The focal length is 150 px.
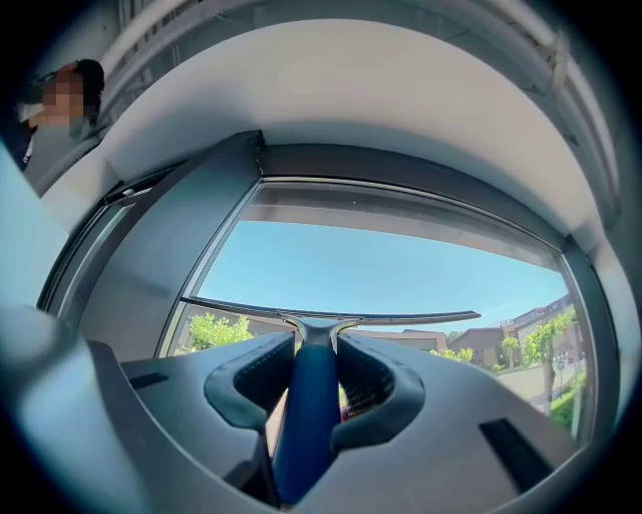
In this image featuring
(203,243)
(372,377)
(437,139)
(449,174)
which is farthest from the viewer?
(449,174)

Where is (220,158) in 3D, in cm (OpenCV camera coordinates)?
(-16.8, -17.2, 19.8)

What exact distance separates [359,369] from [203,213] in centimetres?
27.2

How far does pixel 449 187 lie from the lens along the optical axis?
1.005 feet

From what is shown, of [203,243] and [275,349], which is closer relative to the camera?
[275,349]

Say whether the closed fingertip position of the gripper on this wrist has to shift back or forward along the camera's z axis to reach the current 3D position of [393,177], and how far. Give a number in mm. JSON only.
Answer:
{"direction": "forward", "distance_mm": 214}

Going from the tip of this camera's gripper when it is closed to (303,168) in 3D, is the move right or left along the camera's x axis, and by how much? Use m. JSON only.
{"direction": "left", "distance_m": 0.033}

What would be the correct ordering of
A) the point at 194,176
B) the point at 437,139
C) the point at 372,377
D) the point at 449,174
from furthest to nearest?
the point at 449,174 > the point at 437,139 > the point at 194,176 > the point at 372,377

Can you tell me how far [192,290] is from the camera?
18.3 centimetres

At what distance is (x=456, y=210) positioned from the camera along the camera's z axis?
0.34 metres

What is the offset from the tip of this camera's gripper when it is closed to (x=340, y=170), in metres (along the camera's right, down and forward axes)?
(0.057, -0.271, 0.224)

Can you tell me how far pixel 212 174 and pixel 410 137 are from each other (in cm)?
42.8

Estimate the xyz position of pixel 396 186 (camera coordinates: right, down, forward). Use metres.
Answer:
(0.192, -0.184, 0.330)

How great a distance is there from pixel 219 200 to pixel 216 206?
0.01 metres

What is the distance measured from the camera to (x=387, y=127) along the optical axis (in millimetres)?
265

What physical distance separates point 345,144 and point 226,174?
28.1cm

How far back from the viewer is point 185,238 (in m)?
0.17

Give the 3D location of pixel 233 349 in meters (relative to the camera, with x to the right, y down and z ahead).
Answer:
(-0.044, 0.045, 0.064)

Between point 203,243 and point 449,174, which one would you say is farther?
point 449,174

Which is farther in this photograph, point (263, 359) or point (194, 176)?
point (194, 176)

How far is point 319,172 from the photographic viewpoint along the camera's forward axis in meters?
0.34

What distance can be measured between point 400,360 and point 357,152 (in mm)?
407

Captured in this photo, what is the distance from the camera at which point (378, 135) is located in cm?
28.3

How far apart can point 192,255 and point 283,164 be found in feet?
0.98

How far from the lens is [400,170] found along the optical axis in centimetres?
31.5

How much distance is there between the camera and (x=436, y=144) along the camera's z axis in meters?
0.26

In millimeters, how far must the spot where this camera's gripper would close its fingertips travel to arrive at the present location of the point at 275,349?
37
